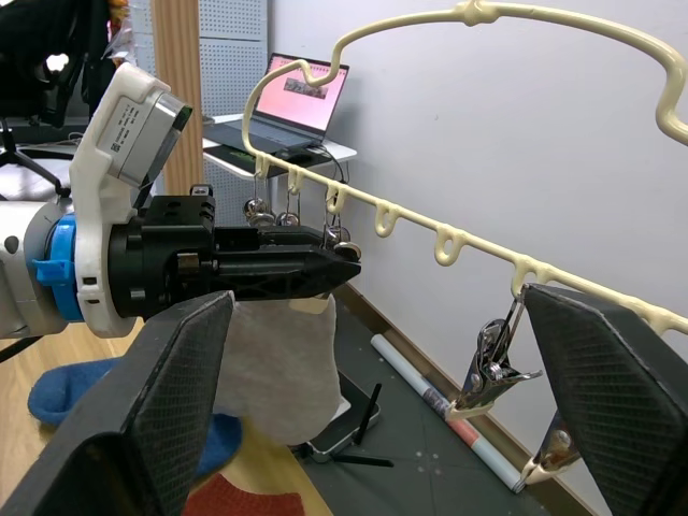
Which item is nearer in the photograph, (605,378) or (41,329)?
(605,378)

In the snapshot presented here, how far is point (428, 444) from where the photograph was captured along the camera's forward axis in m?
1.050

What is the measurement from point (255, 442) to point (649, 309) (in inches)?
12.91

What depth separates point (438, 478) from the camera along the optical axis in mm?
985

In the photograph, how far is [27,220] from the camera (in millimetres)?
165

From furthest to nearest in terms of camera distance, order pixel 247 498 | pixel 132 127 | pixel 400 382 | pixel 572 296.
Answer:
pixel 400 382 > pixel 247 498 > pixel 132 127 > pixel 572 296

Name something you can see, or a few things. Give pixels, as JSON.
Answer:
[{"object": "light grey sock", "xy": [281, 371]}]

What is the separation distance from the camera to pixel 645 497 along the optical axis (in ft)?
0.212

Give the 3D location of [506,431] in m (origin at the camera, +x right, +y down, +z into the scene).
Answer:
(0.404, 0.439, 1.036)

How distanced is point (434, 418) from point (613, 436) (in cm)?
113.4

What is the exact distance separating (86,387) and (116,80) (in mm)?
324

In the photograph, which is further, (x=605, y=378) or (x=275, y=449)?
(x=275, y=449)

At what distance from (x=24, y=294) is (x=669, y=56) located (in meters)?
0.242

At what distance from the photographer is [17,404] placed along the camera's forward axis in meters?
0.369

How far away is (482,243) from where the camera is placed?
0.173 m

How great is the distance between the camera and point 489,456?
1024mm

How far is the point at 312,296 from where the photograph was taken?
0.668 ft

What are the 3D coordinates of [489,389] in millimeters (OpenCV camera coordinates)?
(59, 55, 171)
